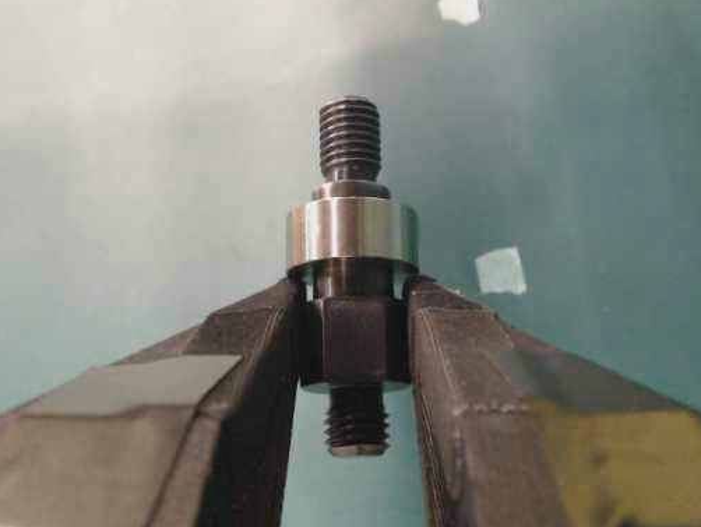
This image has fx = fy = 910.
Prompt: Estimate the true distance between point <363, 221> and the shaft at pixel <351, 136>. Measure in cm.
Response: It comes to 1.7 cm.

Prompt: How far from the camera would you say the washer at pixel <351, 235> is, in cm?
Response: Around 15.5 cm.

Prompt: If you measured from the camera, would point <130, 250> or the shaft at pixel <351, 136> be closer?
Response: The shaft at pixel <351, 136> is in front.

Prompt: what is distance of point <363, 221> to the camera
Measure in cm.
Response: Roughly 15.5 cm from the viewpoint.

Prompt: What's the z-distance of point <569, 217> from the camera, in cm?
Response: Around 24.0 cm.

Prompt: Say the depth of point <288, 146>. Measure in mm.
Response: Somewhere near 264 mm.

